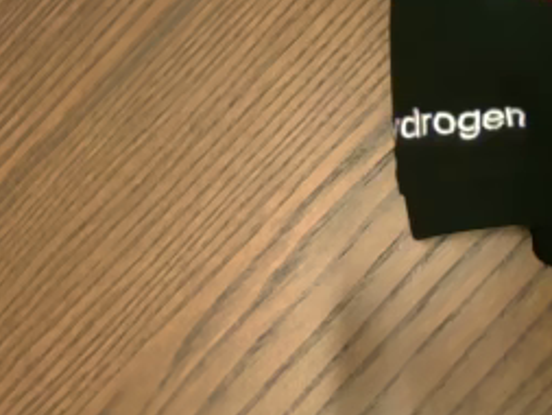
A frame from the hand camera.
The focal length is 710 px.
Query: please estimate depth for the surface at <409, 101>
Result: approx. 22.1 cm
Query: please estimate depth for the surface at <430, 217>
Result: approx. 22.3 cm
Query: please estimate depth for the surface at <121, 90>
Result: approx. 26.5 cm
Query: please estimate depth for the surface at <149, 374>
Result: approx. 25.4 cm
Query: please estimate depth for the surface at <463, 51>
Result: approx. 21.8 cm
